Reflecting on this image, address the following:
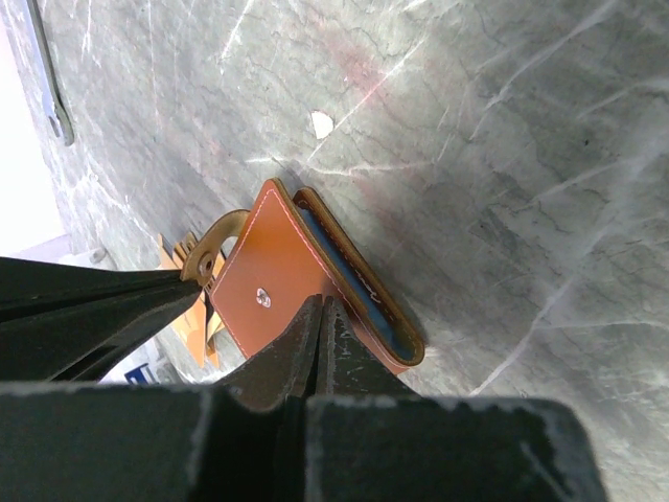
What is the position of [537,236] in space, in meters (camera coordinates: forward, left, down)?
(0.102, -0.047, -0.003)

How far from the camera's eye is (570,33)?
0.082 metres

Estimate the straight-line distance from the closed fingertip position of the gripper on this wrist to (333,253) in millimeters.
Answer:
18

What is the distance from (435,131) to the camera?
0.113m

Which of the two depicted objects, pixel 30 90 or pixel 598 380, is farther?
pixel 30 90

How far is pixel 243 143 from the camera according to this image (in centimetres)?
18.7

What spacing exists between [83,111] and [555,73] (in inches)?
14.40

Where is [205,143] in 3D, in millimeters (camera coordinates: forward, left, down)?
(214, 61, -50)

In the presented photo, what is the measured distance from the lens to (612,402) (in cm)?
10.4

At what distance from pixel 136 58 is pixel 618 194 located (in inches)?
9.25

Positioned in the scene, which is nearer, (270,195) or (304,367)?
(304,367)

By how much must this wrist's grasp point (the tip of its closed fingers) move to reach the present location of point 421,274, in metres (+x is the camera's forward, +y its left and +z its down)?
(-0.013, -0.029, -0.011)

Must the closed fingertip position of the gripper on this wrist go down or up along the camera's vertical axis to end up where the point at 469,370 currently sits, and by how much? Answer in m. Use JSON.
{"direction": "down", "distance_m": 0.018}

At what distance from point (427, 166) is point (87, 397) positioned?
10.1cm

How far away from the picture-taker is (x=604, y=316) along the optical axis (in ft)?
0.319

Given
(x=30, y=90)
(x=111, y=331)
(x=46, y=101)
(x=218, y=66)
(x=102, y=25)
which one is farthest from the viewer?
(x=30, y=90)

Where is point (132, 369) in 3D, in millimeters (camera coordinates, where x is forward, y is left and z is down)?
(456, 203, 119)

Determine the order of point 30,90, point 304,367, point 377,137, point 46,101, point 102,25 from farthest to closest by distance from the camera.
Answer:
point 30,90, point 46,101, point 102,25, point 377,137, point 304,367

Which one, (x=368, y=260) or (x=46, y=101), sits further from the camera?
(x=46, y=101)

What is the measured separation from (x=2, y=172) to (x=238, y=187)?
1.868 ft

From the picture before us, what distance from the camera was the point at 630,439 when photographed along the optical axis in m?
0.104

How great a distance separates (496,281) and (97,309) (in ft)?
0.413

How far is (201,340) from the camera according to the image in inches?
12.02

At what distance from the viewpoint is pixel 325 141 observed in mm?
146

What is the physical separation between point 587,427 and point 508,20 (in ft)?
0.322

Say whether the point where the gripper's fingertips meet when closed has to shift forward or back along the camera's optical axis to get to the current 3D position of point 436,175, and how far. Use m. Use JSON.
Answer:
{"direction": "back", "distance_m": 0.032}

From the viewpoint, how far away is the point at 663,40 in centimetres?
7.2
